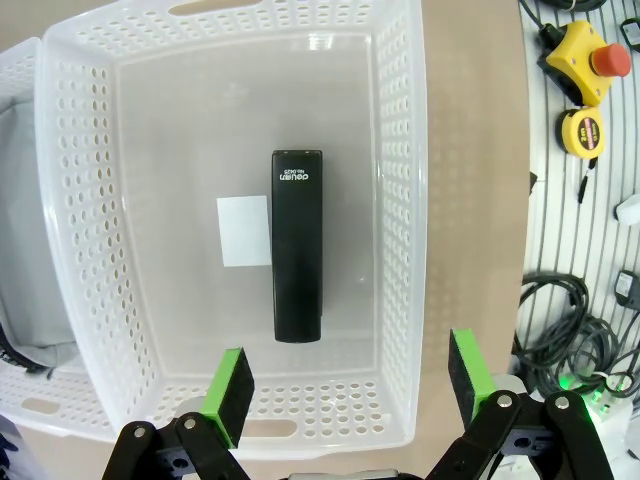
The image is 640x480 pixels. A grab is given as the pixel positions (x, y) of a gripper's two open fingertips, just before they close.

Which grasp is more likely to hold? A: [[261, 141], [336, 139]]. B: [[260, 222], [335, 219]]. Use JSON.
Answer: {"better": "B", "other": "off_balance"}

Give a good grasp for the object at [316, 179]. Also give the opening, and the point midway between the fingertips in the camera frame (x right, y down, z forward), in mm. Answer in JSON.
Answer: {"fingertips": [[258, 237], [336, 236]], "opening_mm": 50, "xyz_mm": [-16, -6, 231]}

